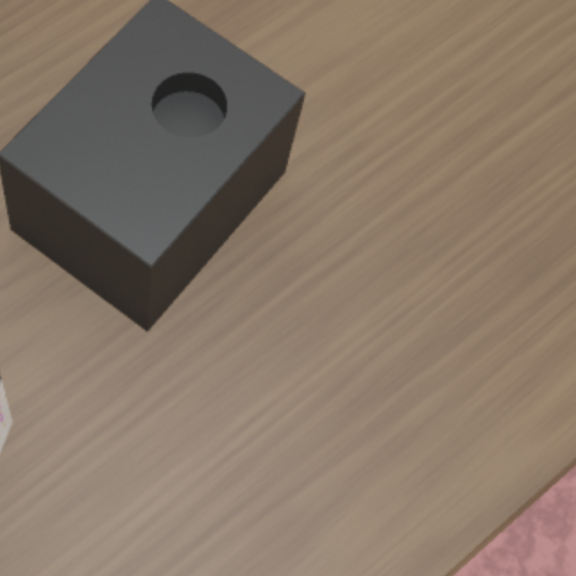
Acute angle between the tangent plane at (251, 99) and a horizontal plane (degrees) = 0
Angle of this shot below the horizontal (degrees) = 65
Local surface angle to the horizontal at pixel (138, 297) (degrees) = 90
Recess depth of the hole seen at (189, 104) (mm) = 11
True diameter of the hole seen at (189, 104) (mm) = 24
